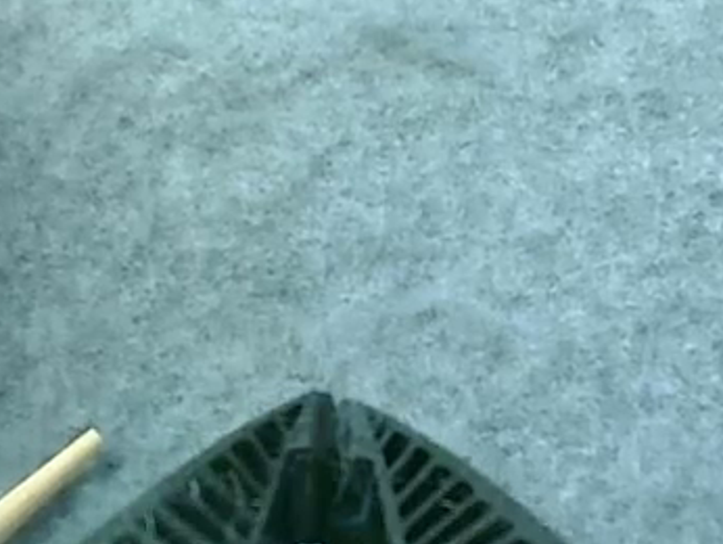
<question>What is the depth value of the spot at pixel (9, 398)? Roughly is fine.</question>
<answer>17cm.</answer>
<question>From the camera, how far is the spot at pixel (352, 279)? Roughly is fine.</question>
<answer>18cm.</answer>
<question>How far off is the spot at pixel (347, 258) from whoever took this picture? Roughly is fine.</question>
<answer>18cm.</answer>
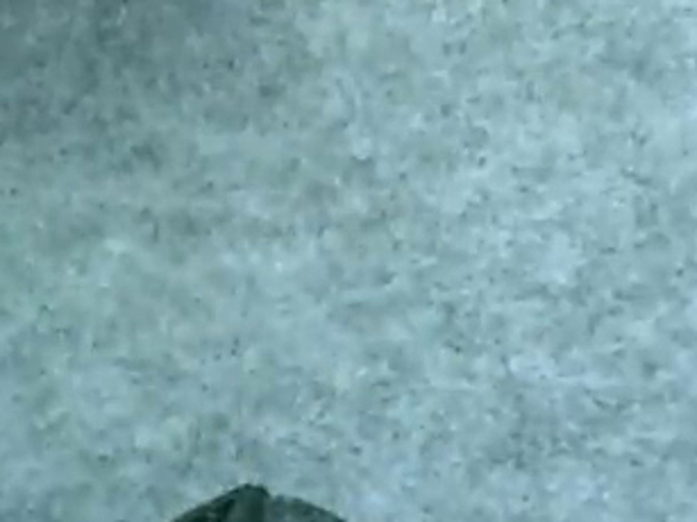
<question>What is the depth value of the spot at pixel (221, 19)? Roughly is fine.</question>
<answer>16cm.</answer>
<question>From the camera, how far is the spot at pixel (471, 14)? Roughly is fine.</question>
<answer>15cm.</answer>
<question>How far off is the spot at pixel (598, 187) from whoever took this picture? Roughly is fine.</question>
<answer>15cm.</answer>
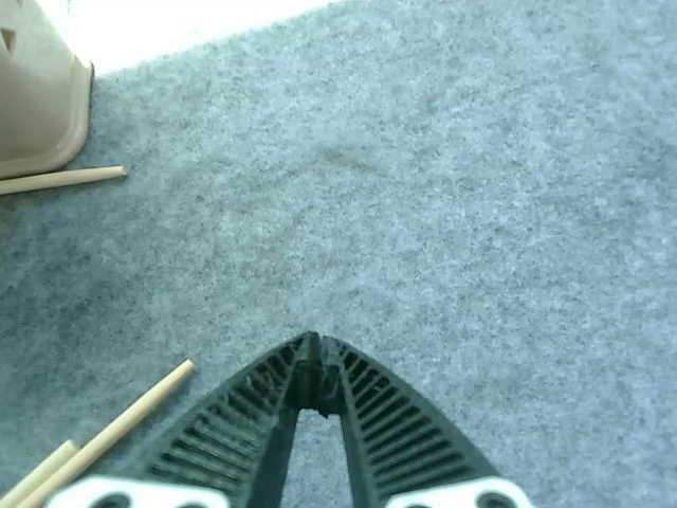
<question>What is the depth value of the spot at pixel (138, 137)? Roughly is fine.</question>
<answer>21cm.</answer>
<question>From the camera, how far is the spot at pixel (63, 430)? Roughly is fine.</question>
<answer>16cm.</answer>
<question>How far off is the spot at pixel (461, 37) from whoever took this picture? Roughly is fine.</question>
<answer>22cm.</answer>
